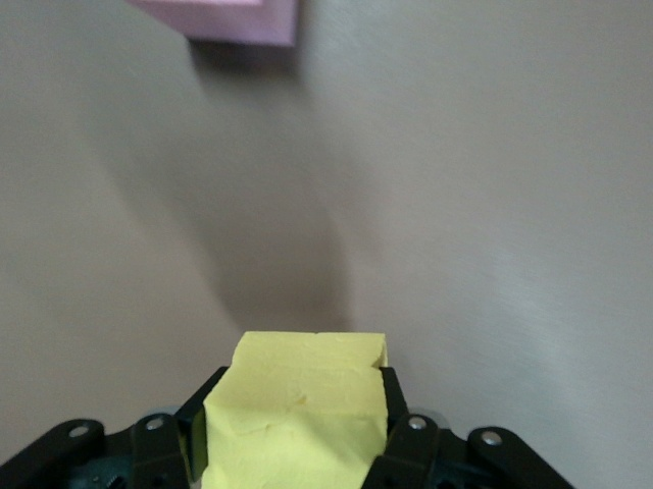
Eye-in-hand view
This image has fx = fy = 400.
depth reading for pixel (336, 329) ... 24 cm
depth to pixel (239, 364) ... 15 cm
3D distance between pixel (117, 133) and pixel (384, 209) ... 16 cm
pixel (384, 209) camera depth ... 22 cm
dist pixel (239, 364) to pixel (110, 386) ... 18 cm
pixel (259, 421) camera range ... 12 cm
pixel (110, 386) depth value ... 27 cm
